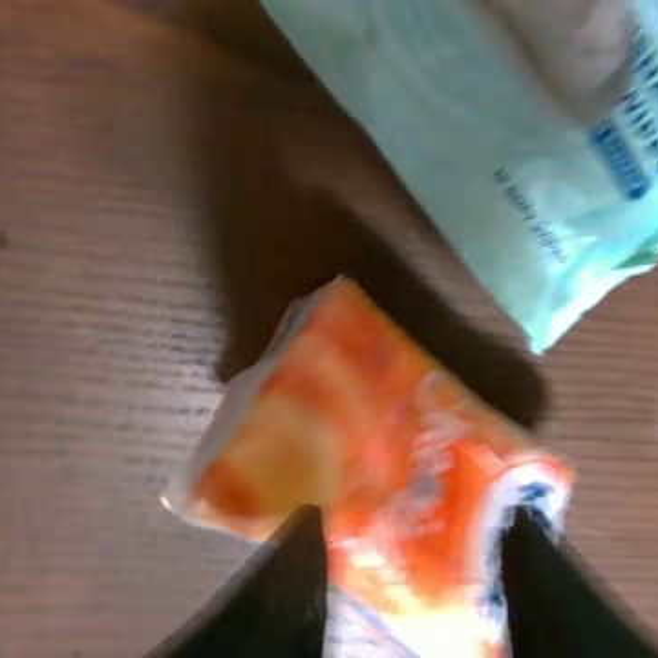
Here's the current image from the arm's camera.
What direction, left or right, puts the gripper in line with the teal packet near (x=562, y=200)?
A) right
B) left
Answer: A
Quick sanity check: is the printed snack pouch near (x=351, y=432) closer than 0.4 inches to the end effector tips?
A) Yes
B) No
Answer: B
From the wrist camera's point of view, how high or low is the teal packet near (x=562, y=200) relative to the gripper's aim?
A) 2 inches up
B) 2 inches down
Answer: A
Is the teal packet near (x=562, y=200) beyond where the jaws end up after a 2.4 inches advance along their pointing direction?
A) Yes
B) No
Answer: B
